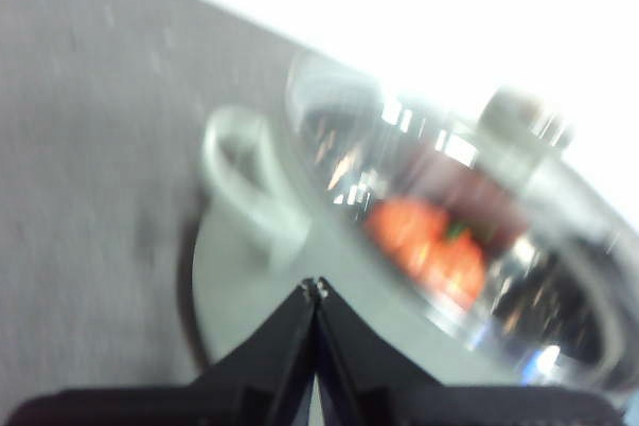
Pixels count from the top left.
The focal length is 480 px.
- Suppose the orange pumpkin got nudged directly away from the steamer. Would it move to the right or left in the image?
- right
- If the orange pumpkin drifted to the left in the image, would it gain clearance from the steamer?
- no
